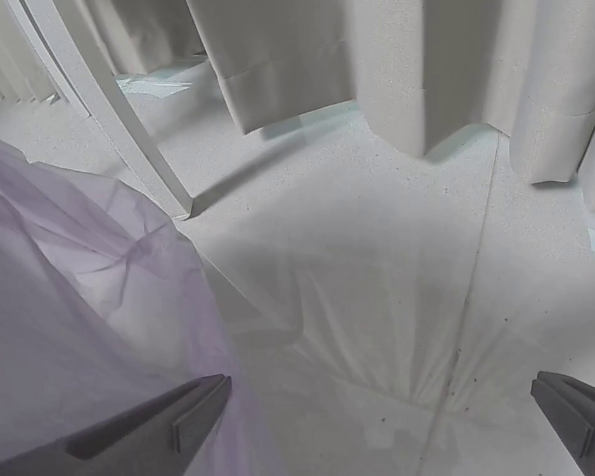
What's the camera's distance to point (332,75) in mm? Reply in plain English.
Point (332,75) appears at a camera distance of 369 millimeters.
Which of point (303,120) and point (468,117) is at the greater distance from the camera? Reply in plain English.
As for point (303,120) and point (468,117), the farther away is point (303,120).
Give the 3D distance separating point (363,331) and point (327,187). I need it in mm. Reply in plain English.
Going straight from point (363,331) to point (327,187) covers 163 millimeters.
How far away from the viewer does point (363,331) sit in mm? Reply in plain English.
From the lens, point (363,331) is about 256 millimeters away.
